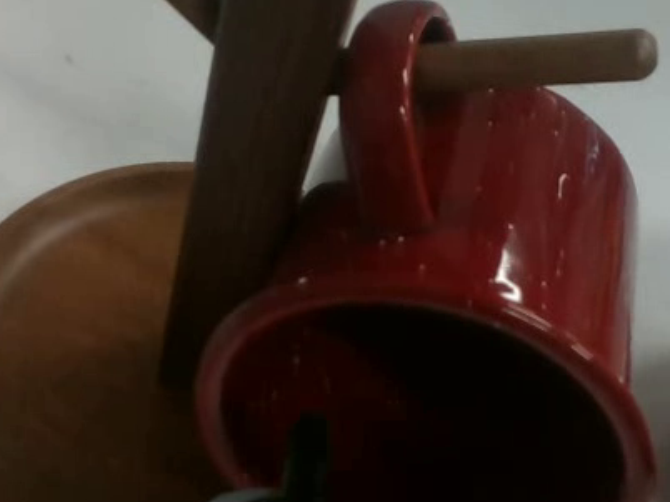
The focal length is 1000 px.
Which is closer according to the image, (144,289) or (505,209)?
(505,209)

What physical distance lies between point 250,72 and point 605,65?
6.7cm

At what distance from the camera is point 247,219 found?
0.746ft

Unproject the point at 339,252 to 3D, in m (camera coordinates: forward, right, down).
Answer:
(0.202, 0.001, 0.000)

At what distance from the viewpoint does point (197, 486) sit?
0.284 m

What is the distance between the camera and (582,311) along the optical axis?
0.650 ft

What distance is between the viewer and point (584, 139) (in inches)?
9.14

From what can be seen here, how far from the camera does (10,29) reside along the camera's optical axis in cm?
39.4

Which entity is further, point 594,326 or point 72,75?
point 72,75

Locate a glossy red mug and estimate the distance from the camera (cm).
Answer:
[489, 311], 18.9 cm

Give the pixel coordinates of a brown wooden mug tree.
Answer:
(272, 94)

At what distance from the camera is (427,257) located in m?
0.194

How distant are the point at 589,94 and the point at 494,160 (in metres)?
0.258

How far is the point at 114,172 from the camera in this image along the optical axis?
0.327 m

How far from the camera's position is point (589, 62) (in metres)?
0.181

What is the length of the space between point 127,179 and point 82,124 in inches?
2.27

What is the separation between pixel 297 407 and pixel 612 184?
0.096 meters

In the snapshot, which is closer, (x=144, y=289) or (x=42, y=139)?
(x=144, y=289)

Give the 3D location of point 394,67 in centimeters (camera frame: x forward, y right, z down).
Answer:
(19.2, 1.1, -3.5)
